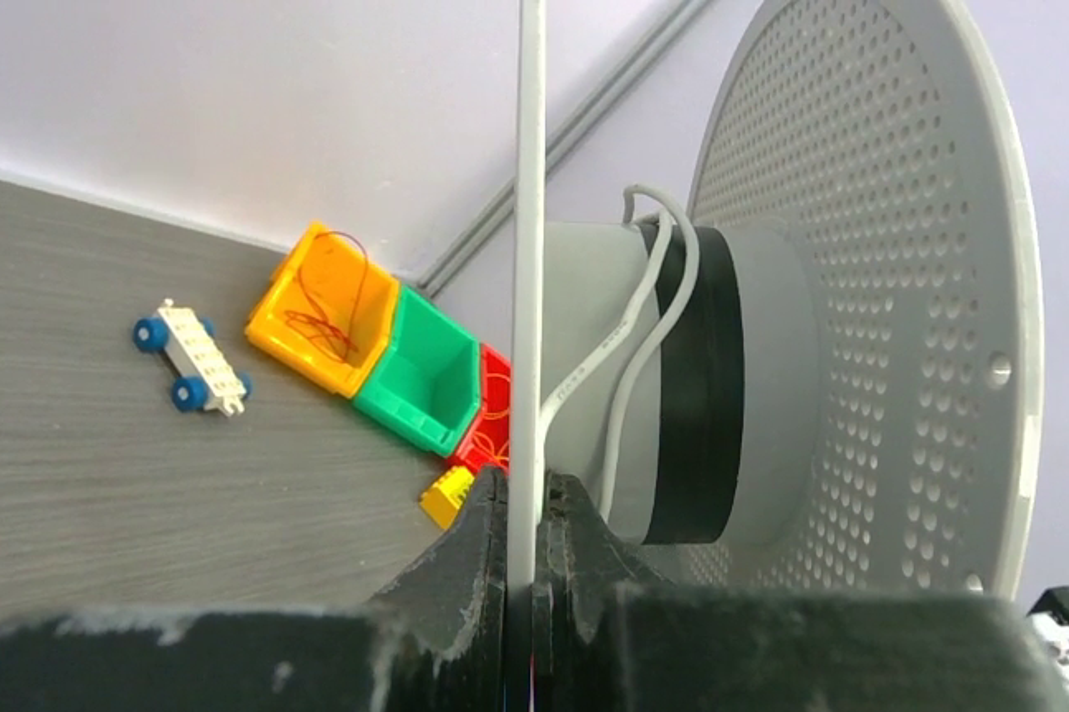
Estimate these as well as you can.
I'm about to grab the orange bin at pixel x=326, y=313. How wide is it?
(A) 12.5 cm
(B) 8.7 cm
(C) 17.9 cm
A
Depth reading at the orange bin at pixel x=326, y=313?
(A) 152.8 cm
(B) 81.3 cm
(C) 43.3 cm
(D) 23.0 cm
B
